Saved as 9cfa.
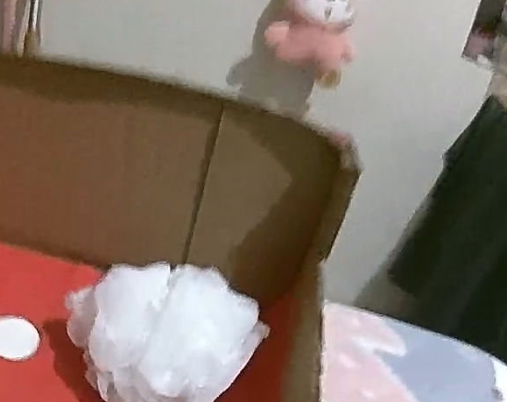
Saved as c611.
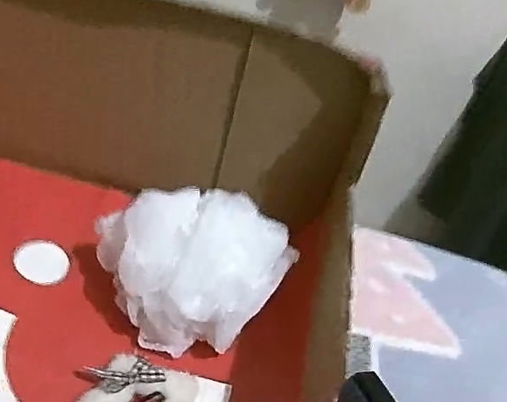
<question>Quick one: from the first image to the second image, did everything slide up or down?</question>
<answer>up</answer>
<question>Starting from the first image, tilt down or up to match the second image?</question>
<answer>down</answer>
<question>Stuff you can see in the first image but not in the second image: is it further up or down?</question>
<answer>up</answer>
